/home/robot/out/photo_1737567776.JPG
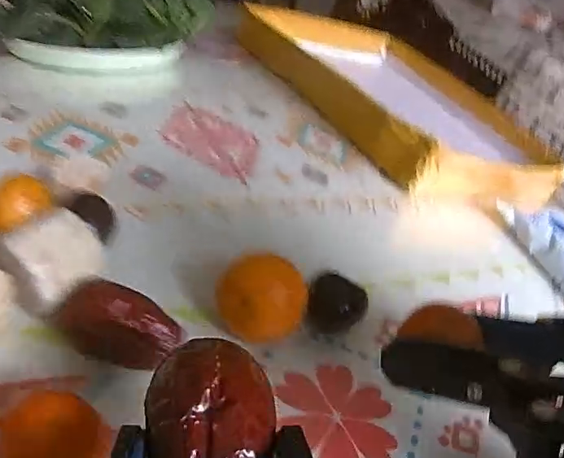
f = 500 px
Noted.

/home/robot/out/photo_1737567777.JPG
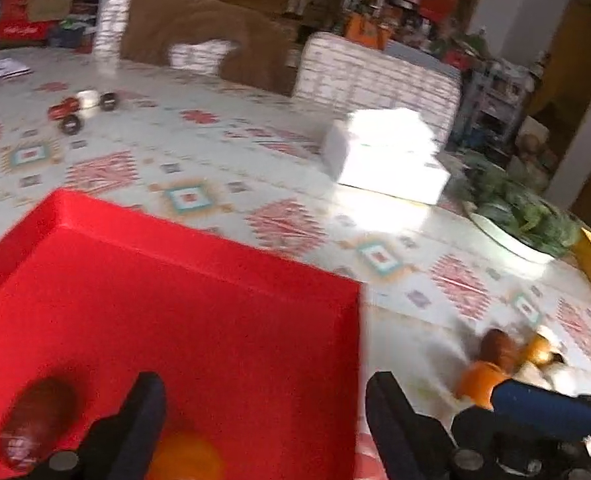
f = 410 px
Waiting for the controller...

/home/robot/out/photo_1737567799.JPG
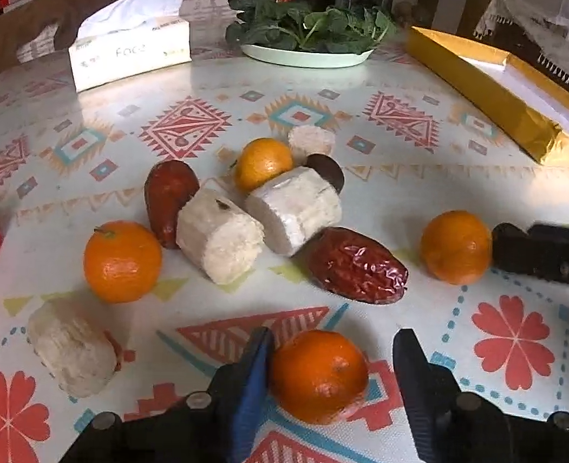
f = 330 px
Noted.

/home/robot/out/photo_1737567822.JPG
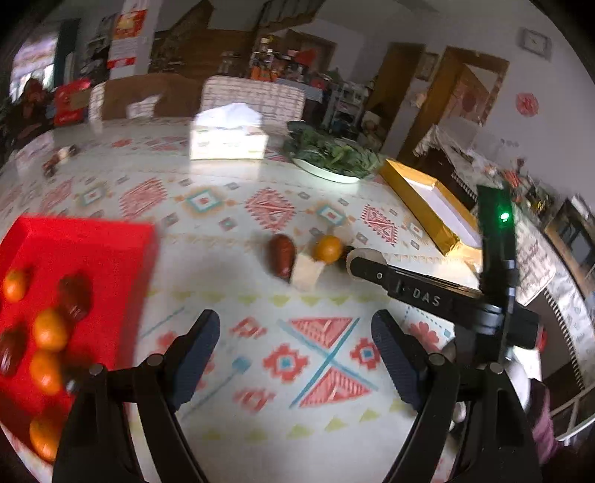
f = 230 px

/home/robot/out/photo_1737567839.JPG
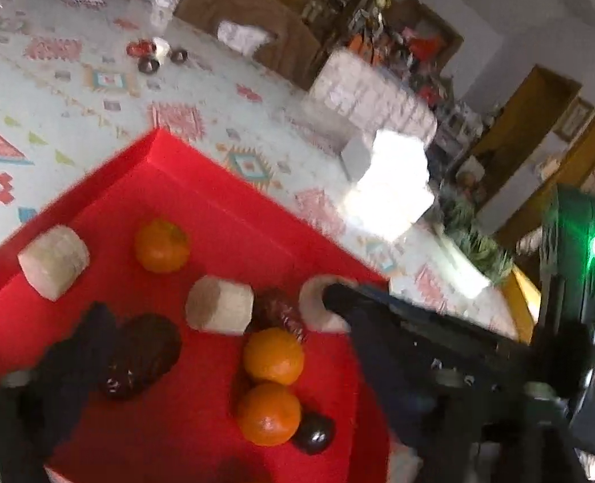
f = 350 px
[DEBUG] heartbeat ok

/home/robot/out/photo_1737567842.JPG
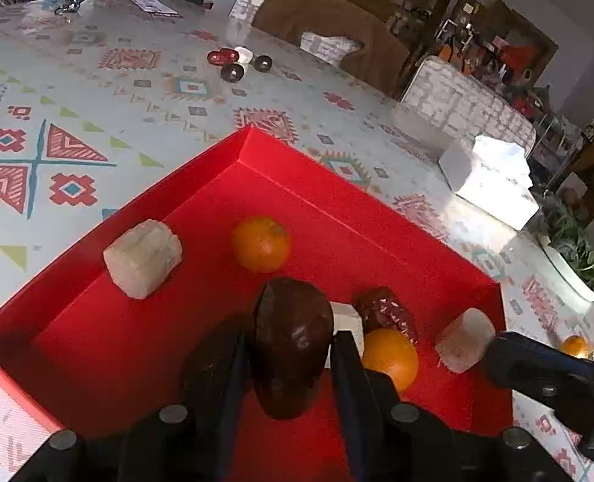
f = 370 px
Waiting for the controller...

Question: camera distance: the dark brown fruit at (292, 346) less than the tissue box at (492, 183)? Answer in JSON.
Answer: {"value": true}

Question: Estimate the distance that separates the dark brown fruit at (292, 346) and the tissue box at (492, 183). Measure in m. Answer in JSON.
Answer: {"value_m": 0.430}

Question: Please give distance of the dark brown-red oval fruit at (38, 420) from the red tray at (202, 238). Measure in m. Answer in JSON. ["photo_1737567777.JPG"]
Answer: {"value_m": 0.159}

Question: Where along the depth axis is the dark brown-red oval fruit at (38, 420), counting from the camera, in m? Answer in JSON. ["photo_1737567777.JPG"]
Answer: {"value_m": 0.139}

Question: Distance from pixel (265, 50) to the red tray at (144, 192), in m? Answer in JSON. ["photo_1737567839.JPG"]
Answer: {"value_m": 0.751}

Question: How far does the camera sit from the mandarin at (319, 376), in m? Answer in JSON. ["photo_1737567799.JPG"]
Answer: {"value_m": 0.095}

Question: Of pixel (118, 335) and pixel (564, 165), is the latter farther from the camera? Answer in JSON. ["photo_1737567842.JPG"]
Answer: {"value": true}

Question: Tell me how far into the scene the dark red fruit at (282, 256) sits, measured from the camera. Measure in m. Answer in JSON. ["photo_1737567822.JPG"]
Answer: {"value_m": 0.215}

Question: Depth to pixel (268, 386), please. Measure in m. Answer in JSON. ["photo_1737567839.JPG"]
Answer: {"value_m": 0.171}

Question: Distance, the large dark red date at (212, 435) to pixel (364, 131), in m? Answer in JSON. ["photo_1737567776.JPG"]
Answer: {"value_m": 0.317}

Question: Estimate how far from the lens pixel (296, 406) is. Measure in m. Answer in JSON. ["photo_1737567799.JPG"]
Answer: {"value_m": 0.096}

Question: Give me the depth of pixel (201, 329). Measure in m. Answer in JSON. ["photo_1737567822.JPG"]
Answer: {"value_m": 0.089}

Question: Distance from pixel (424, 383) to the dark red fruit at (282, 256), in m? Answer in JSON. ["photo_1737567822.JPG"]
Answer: {"value_m": 0.169}

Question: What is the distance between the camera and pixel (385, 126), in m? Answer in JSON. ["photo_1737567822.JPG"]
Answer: {"value_m": 2.859}

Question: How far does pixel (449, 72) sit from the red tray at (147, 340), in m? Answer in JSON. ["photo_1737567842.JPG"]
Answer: {"value_m": 0.963}

